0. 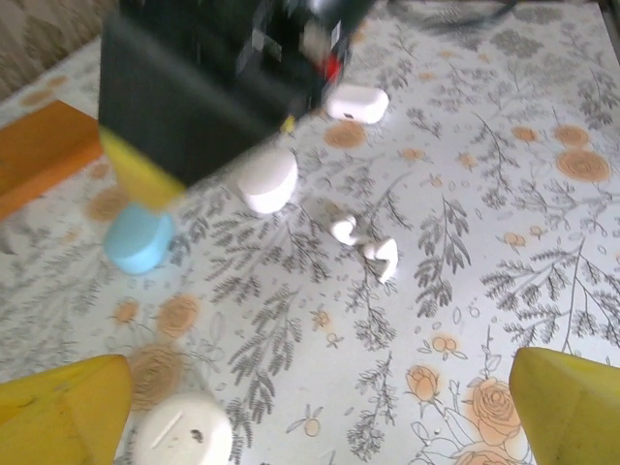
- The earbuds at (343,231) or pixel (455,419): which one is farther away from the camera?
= earbuds at (343,231)
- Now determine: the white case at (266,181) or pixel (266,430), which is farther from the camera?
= white case at (266,181)
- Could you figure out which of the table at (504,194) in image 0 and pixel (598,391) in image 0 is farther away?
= table at (504,194) in image 0
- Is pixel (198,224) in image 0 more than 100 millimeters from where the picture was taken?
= Yes
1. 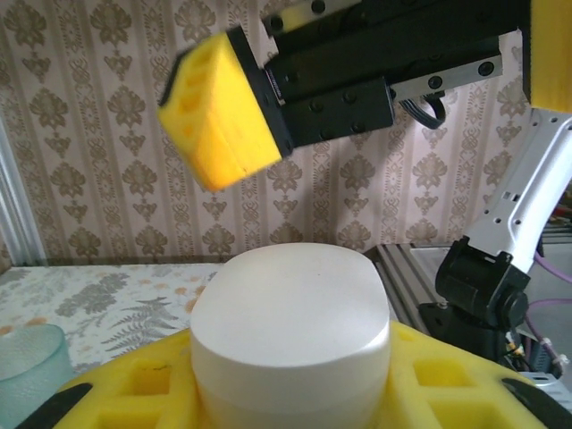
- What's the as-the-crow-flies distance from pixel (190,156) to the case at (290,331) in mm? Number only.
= 67
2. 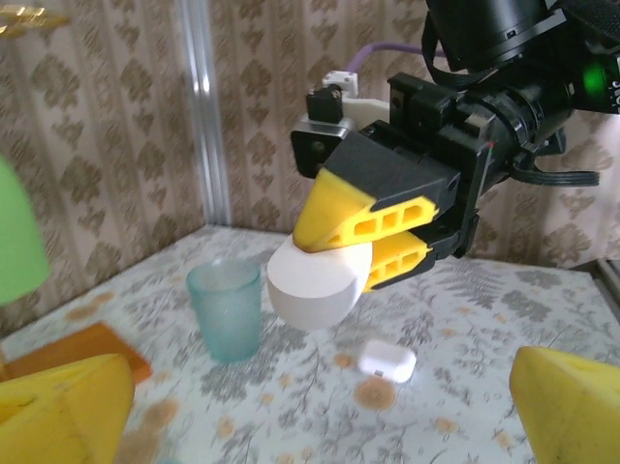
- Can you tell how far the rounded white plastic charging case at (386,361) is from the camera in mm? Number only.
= 379
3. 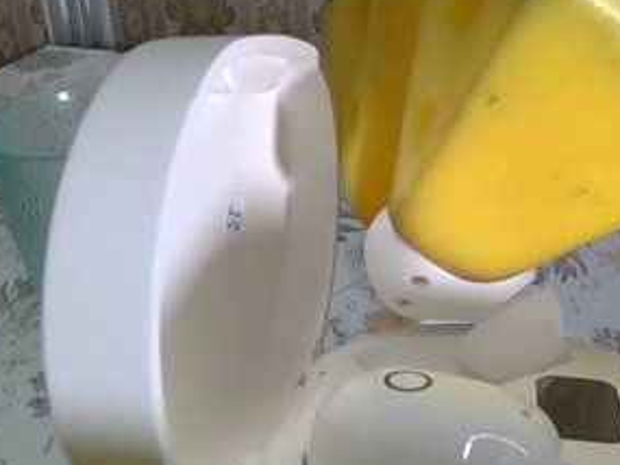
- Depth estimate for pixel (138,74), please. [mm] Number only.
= 66
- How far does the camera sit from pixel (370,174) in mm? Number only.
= 103
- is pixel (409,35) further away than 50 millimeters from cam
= Yes
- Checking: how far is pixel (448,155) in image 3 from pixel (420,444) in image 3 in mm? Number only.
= 27
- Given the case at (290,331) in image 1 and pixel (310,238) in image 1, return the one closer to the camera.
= case at (290,331) in image 1
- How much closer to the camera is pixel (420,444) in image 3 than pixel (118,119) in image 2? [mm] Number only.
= 537
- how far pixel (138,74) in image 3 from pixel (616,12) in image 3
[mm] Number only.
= 38
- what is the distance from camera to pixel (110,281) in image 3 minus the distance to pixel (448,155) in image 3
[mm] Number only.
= -22
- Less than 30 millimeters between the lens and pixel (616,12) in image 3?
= No
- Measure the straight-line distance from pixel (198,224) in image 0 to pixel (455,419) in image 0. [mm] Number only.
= 225
